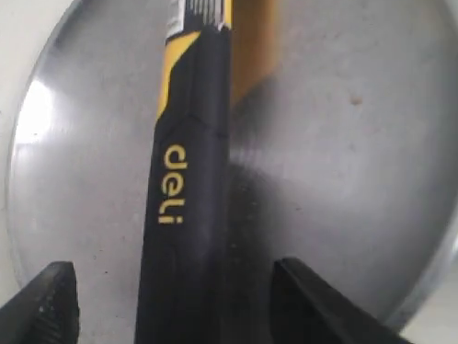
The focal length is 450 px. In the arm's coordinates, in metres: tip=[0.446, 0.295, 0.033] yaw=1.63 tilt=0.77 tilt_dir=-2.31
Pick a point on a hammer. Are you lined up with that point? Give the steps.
Hammer: pixel (186, 241)
Spot straight below the gripper: (175, 295)
Error right in the image: about 0.008 m
Error up in the image: about 0.014 m
Image right, in the arm's axes = (cos(yaw), sin(yaw)) = (cos(1.63), sin(1.63)) = (-0.059, 0.998)
Image up, in the arm's axes = (-sin(yaw), cos(yaw)) = (-0.998, -0.059)
Move = error right * image right + error up * image up = 0.008 * (-0.059, 0.998) + 0.014 * (-0.998, -0.059) = (-0.014, 0.007) m
New position = tip + move = (0.446, 0.295) + (-0.014, 0.007) = (0.432, 0.302) m
Length of the move = sqrt((-0.014)^2 + 0.007^2) = 0.016 m
Lined up (within 0.02 m)? 0.016 < 0.02, so yes
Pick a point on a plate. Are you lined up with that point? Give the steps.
Plate: pixel (317, 149)
Spot straight below the gripper: (175, 295)
Error right in the image: about 0.021 m
Error up in the image: about 0.049 m
Image right, in the arm's axes = (cos(yaw), sin(yaw)) = (cos(1.63), sin(1.63)) = (-0.059, 0.998)
Image up, in the arm's axes = (-sin(yaw), cos(yaw)) = (-0.998, -0.059)
Move = error right * image right + error up * image up = 0.021 * (-0.059, 0.998) + 0.049 * (-0.998, -0.059) = (-0.050, 0.018) m
New position = tip + move = (0.446, 0.295) + (-0.050, 0.018) = (0.396, 0.313) m
Length of the move = sqrt((-0.050)^2 + 0.018^2) = 0.053 m
Lined up (within 0.02 m)? 0.053 >= 0.02, so no
